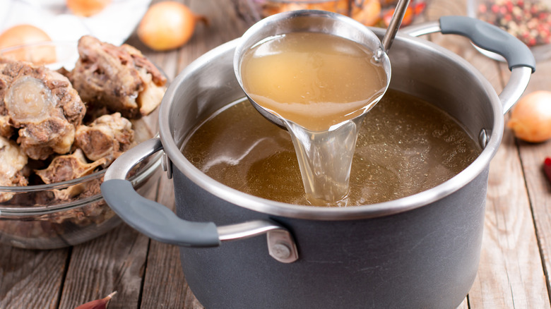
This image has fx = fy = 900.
Checking: how far is the stainless steel pot rim from my camera right now?
About 24.6 inches.
How far into the scene is pixel (434, 99), counting from the camera?
Looks like 32.8 inches.
For this image, determine the depth of pixel (68, 174).
30.7 inches or so.
How much distance separates the camera from pixel (337, 94)?
Maybe 29.7 inches.
Looking at this photo, what's the depth of pixel (246, 219)?
Estimated at 25.6 inches.
